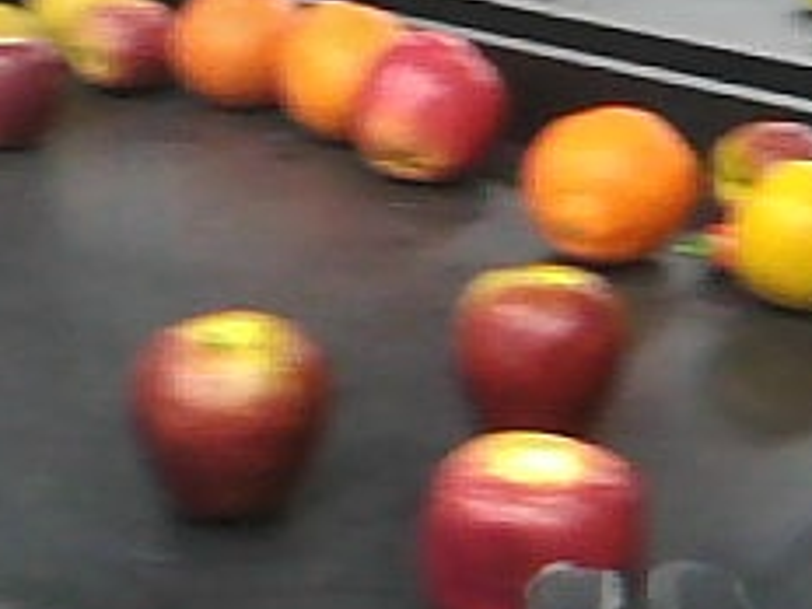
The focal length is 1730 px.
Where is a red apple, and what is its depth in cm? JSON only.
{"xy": [519, 502], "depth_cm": 59.1}
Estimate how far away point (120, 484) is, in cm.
72.4
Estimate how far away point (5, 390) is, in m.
0.804
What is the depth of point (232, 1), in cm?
124.5
